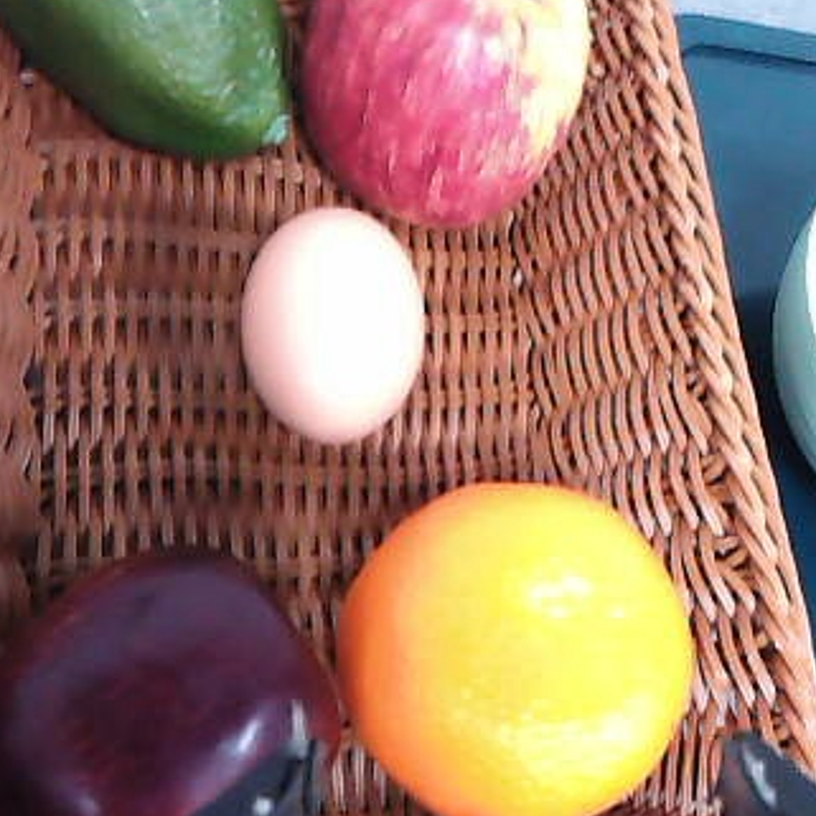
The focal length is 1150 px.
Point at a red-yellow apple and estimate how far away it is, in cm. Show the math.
Pixel: (446, 49)
Endpoints: (307, 25), (574, 110)
Size in pixels = √((574 - 307)² + (110 - 25)²) = 280 px
Actual size ≈ 6.8 cm
Depth = focal length · actual size / size in pixels = 1150 · 6.8 / 280 = 27.9 cm
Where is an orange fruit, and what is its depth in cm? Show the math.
Pixel: (514, 646)
Endpoints: (392, 532), (639, 778)
Size in pixels = √((639 - 392)² + (778 - 532)²) = 349 px
Actual size ≈ 7.4 cm
Depth = focal length · actual size / size in pixels = 1150 · 7.4 / 349 = 24.4 cm
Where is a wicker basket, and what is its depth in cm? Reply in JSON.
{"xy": [39, 413], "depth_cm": 27.3}
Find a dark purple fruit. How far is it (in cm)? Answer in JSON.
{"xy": [163, 674], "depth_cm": 20.6}
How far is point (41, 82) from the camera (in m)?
0.299
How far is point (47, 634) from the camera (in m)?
0.209
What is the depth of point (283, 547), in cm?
28.3
